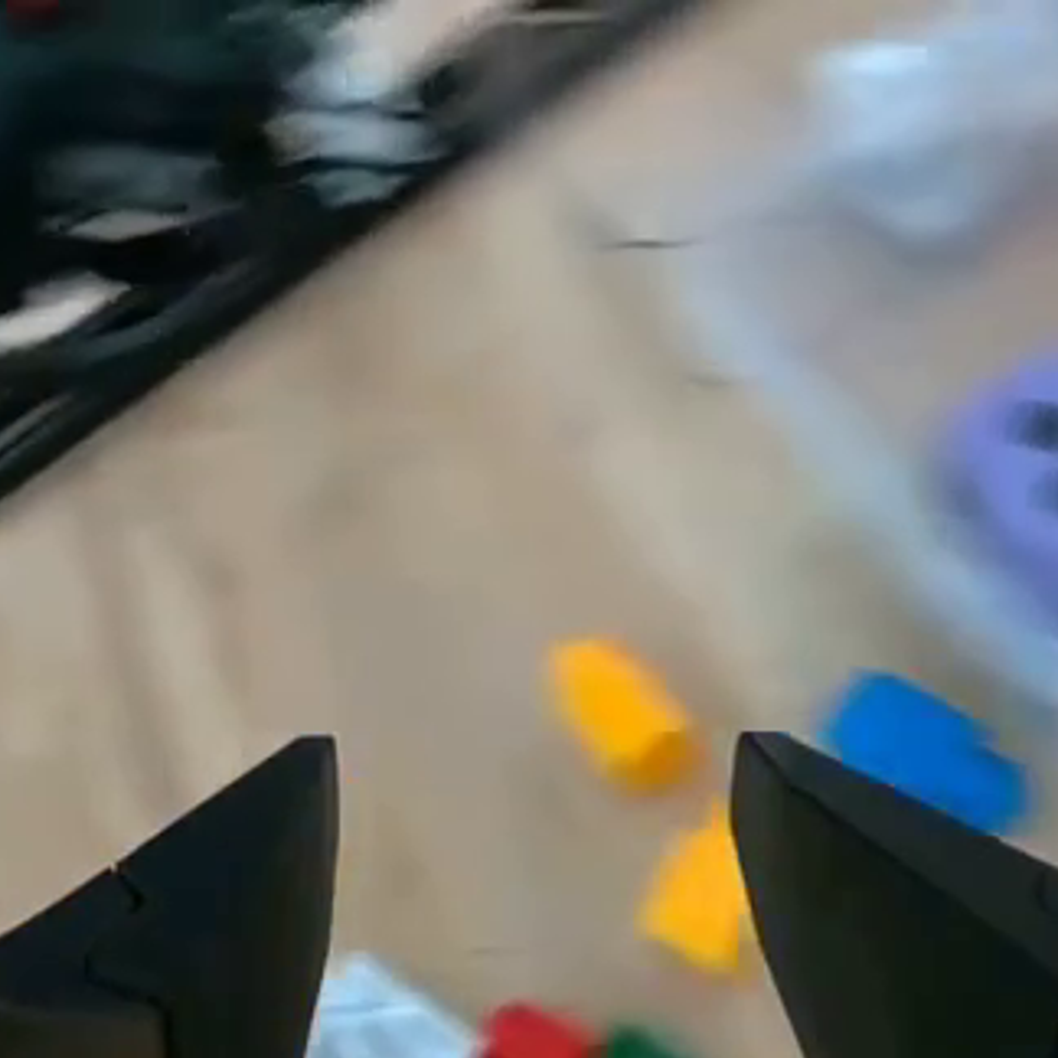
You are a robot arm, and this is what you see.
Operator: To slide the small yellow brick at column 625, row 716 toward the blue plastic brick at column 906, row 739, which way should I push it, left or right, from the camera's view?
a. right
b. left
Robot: a.
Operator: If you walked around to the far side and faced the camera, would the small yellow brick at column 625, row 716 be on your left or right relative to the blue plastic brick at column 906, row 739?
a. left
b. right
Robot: b.
